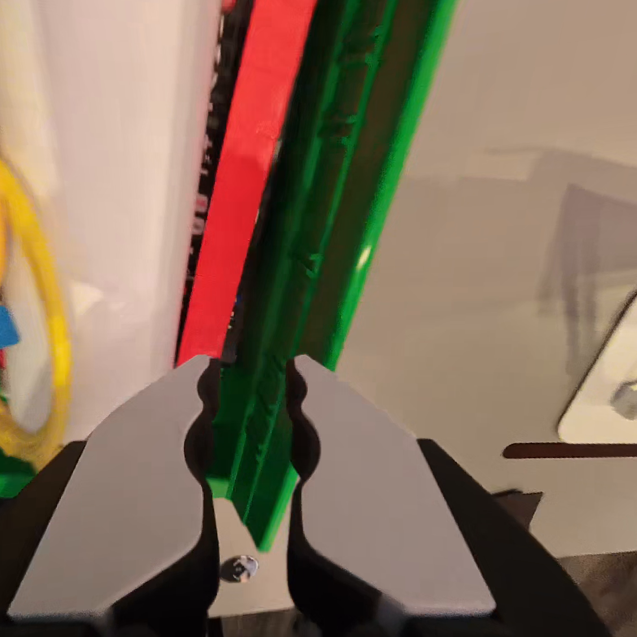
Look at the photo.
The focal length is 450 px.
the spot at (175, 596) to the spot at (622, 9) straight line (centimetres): 37
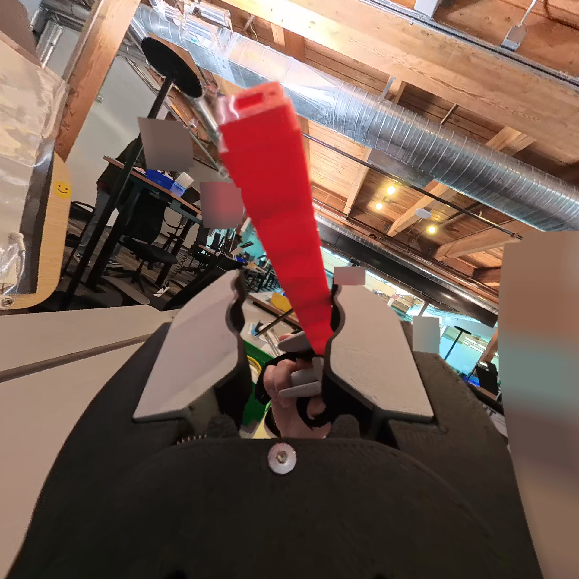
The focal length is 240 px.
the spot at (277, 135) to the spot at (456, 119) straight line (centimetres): 371
